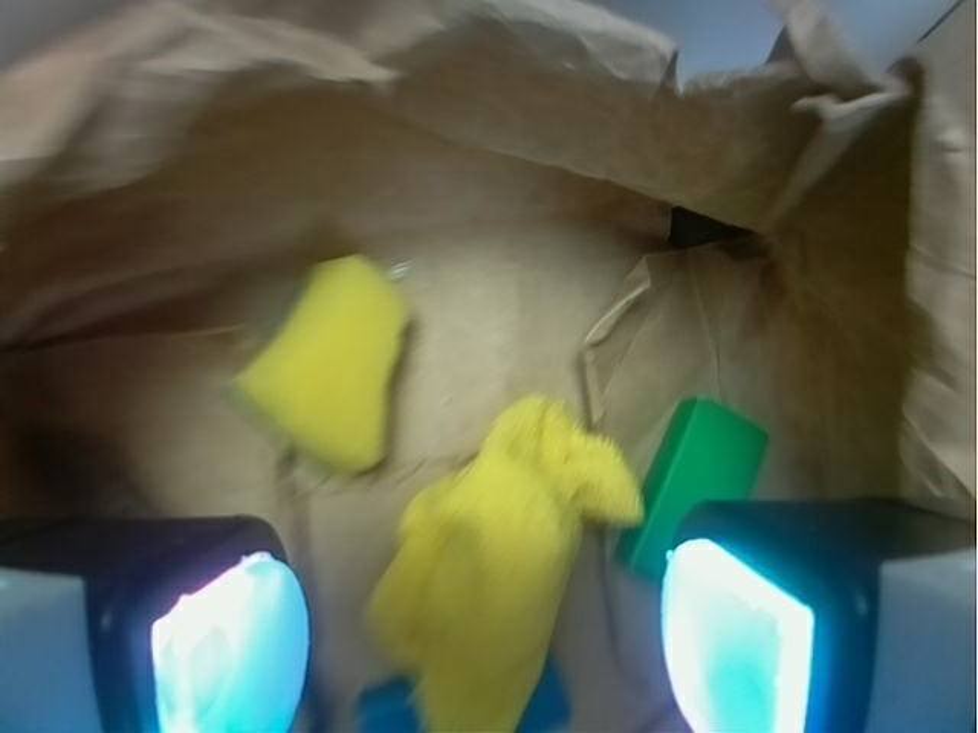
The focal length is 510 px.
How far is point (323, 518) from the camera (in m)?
0.163
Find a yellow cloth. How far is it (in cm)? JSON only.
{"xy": [466, 599], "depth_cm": 12.6}
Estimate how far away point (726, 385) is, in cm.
17.3
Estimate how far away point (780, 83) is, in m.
0.079
